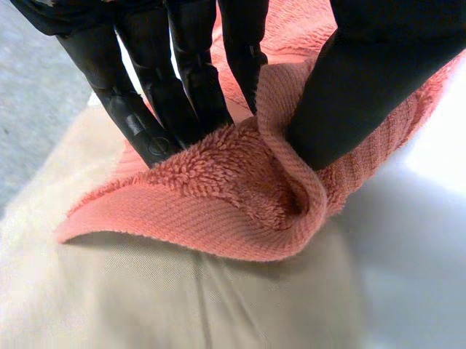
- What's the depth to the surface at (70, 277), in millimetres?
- The camera is 156 mm from the surface at (70, 277).
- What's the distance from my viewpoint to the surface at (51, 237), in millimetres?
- 176 mm or so.
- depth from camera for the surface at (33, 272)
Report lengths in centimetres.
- It's about 16.4 cm away.
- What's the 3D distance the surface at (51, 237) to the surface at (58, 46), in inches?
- Roughly 19.1 in.
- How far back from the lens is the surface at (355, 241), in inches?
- That's 6.1 in.
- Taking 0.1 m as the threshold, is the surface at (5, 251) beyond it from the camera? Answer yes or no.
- yes
